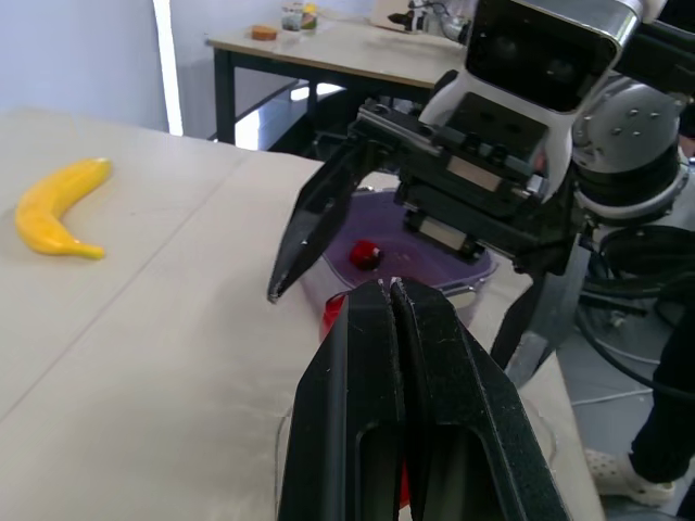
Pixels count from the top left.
(1) What depth would a depth sensor at the camera report for the spot at (352, 191)? [centimetres]
Solution: 15.9 centimetres.
(2) What's the distance between the spot at (253, 405) and the spot at (529, 219)? [centimetres]
Solution: 22.6 centimetres.
(3) Based on this photo, what's the distance between the spot at (352, 191) and the spot at (377, 287)? [centimetres]
Solution: 8.0 centimetres.
